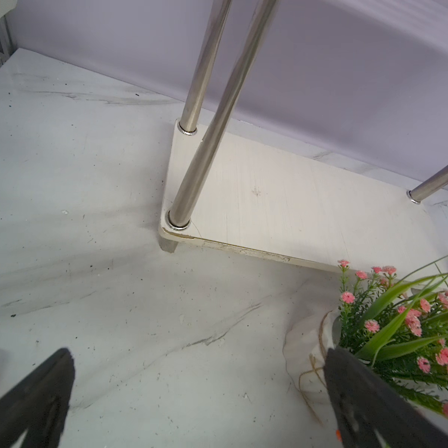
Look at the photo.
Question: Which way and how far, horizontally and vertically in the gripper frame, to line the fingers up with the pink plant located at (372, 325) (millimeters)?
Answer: It's 143 millimeters to the right and 82 millimeters down in the gripper's frame.

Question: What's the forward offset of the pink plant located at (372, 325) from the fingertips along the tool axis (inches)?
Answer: Looks like 3.5 inches.

